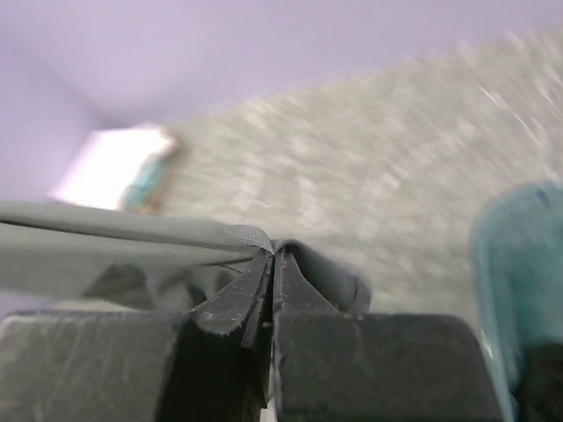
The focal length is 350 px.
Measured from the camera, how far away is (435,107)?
58.8 cm

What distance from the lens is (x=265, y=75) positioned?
0.748 meters

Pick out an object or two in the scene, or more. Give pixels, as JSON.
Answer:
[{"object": "cloth", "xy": [132, 242]}]

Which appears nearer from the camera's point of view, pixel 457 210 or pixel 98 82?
pixel 457 210

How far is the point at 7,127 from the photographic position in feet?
2.489

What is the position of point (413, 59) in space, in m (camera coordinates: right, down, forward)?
(0.237, -0.286, 0.655)

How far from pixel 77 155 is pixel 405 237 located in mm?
840

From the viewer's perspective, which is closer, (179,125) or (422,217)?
(422,217)

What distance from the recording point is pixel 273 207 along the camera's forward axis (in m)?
0.634

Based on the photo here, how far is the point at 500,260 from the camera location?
1.310ft

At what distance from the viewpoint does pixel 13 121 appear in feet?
2.526

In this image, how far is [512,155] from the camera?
1.608ft

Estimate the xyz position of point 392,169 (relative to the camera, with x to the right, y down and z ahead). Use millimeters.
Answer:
(170, -66, 565)

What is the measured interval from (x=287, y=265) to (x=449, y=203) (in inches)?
17.60

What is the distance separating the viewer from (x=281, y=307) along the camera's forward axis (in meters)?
0.081

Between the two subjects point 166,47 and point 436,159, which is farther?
point 166,47

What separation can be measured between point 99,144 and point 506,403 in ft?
3.264

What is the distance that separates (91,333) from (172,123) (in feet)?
3.211
